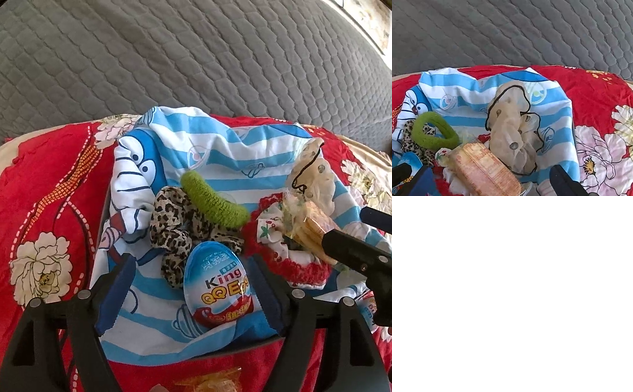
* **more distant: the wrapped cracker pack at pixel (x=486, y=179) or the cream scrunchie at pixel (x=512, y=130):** The cream scrunchie.
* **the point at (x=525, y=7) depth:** 38 cm.
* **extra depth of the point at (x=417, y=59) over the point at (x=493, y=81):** 24 cm.
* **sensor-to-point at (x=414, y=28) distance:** 40 cm.
